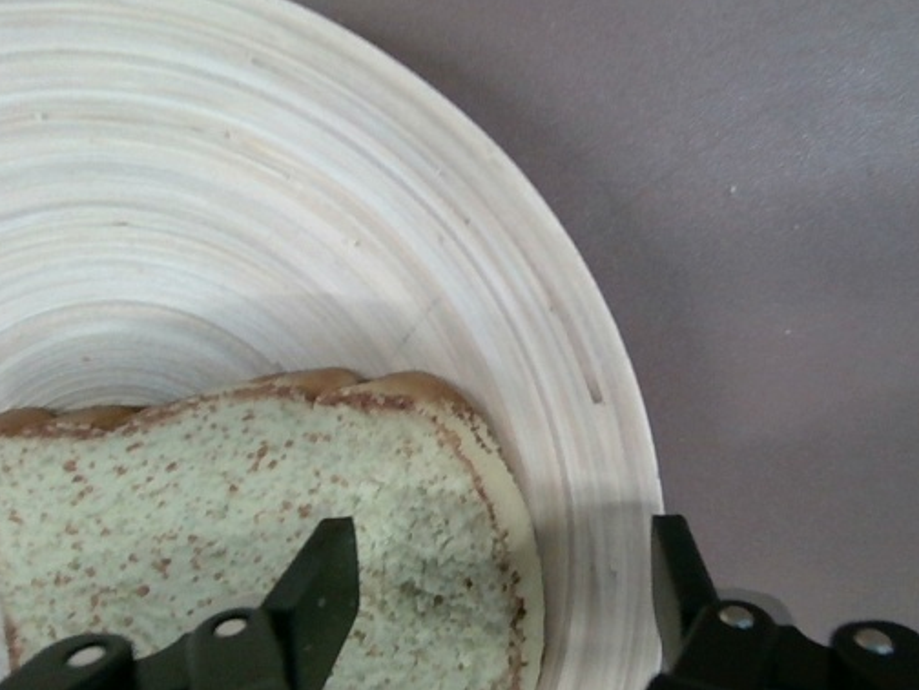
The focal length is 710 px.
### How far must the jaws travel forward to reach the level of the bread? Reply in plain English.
Looking down the gripper's axis, the fingertips are behind the bread by 1.0 cm.

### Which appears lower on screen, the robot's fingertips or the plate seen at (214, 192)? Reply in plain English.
In the picture, the robot's fingertips appear lower than the plate seen at (214, 192).

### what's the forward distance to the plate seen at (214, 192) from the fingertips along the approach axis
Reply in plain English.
Projected onto the approach axis, the distance from the fingertips to the plate comes to 2.5 cm.

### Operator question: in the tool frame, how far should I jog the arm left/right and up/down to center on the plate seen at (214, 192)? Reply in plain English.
Aligning the claw with the plate seen at (214, 192) in the gripper's frame takes 7.4 cm left and 8.2 cm up.

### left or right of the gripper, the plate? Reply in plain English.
Horizontally, the plate is offset from the gripper to the left.

